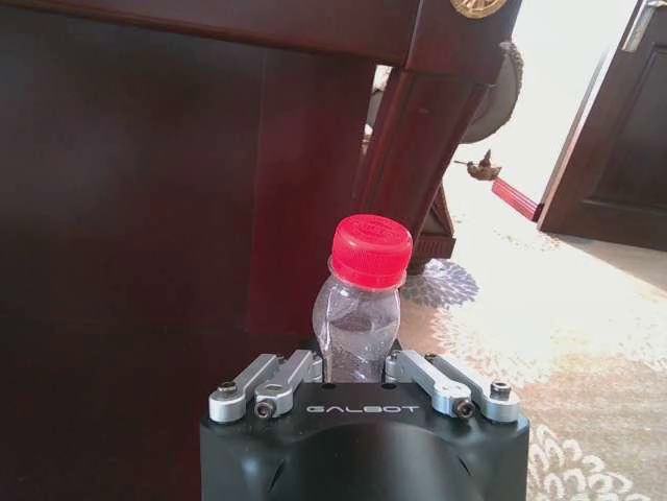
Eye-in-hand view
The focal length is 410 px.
(1) Between pixel [488, 325] and pixel [339, 125], how far is it (inches)? Just the number.
Solution: 30.9
(2) Between pixel [127, 288] and pixel [441, 297], how far is it (inches)? Just the number.
Solution: 35.5
(3) Between pixel [144, 373] and pixel [468, 288], how far is it (inches)? Just the number.
Solution: 40.5
